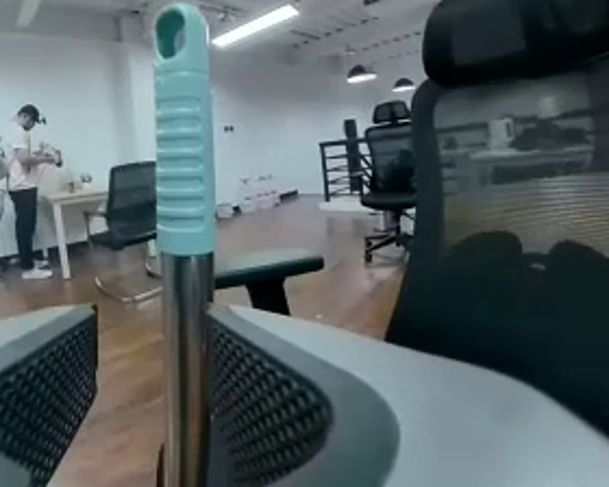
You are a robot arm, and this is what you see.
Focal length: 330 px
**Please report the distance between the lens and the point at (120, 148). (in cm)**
331.6 centimeters.

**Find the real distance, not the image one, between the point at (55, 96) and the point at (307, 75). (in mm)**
4637 millimeters.

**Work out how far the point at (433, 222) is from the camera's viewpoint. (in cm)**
59.9 centimeters.

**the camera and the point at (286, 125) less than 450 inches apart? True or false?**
True.

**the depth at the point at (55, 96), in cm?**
249.9 centimeters.

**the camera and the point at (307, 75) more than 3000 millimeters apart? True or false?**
True.

